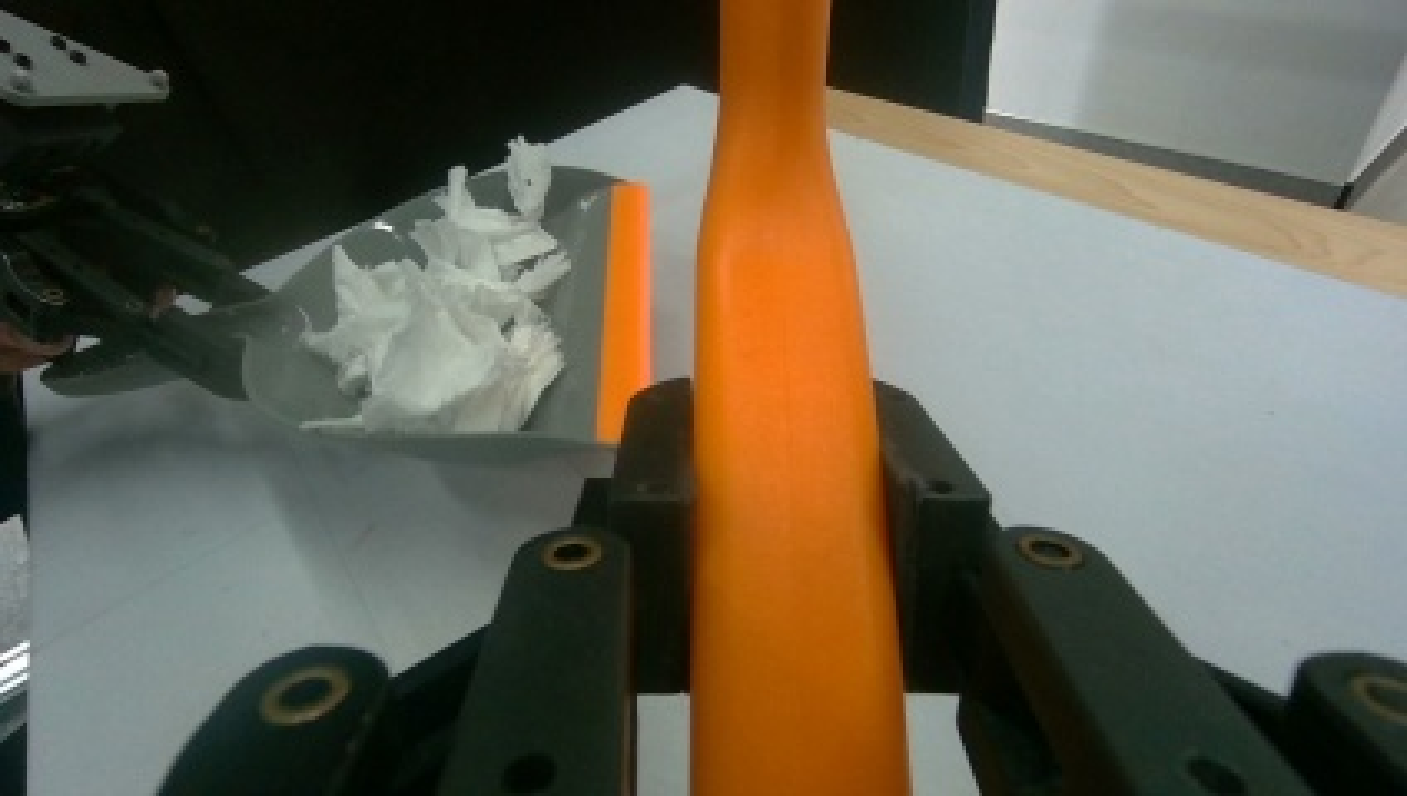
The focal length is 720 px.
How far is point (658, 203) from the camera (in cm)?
45.8
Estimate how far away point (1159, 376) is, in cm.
28.8
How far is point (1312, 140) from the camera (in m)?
1.380
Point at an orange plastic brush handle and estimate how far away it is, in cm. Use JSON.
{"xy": [794, 671], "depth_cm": 7.3}
